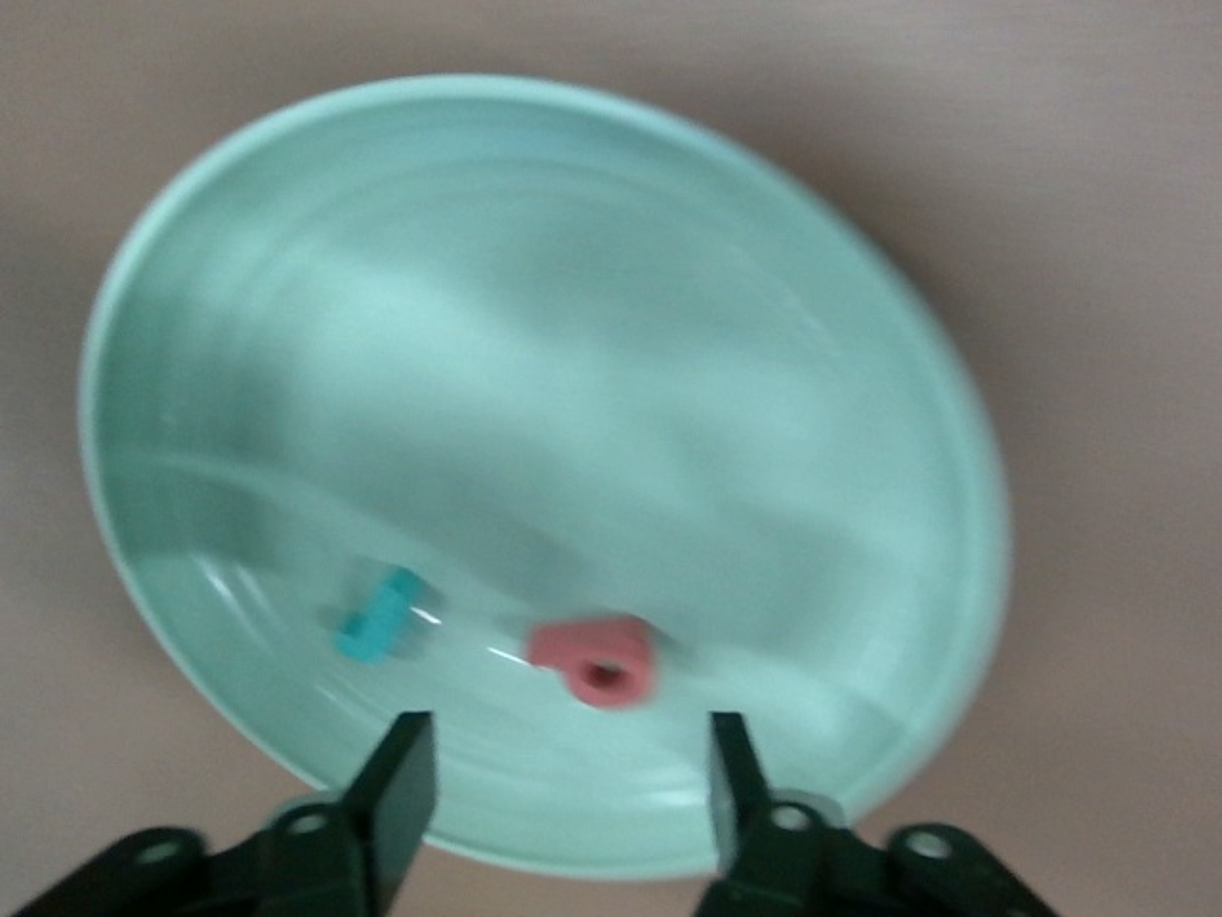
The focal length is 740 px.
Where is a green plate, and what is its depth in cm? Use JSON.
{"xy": [571, 115], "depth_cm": 12.1}
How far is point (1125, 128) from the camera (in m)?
0.13
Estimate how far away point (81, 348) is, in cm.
18.0
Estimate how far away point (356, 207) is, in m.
0.14
